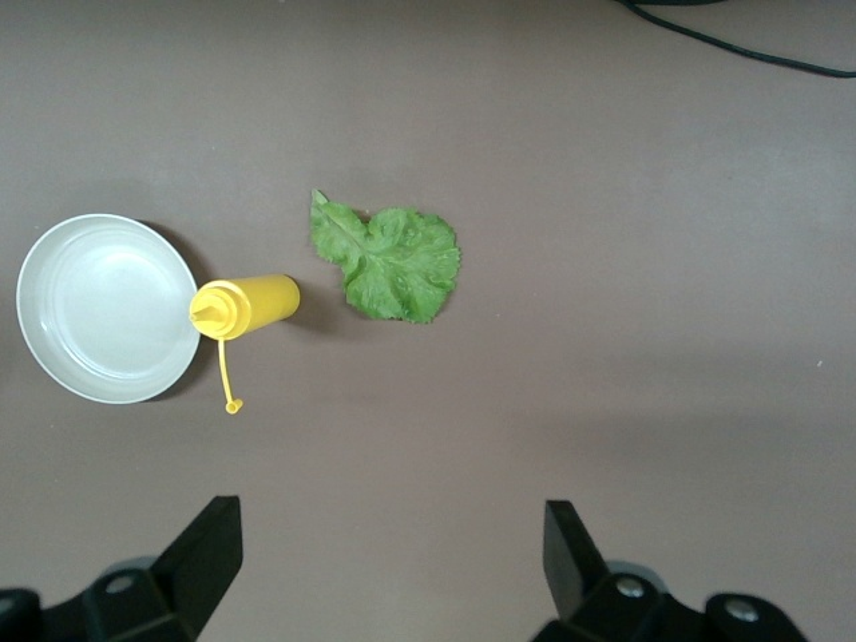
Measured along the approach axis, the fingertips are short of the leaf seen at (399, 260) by 0.367m.
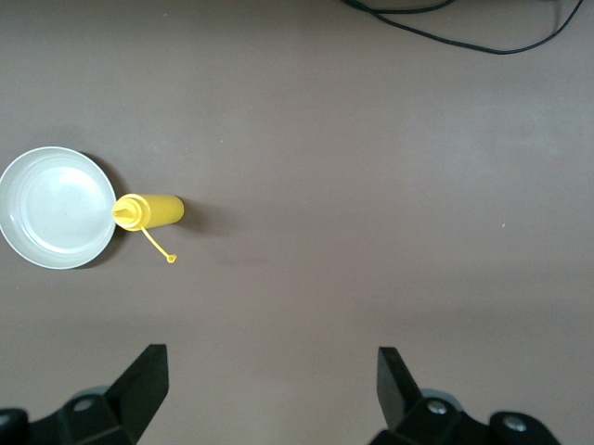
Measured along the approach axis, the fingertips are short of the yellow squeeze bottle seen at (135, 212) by 0.292m.
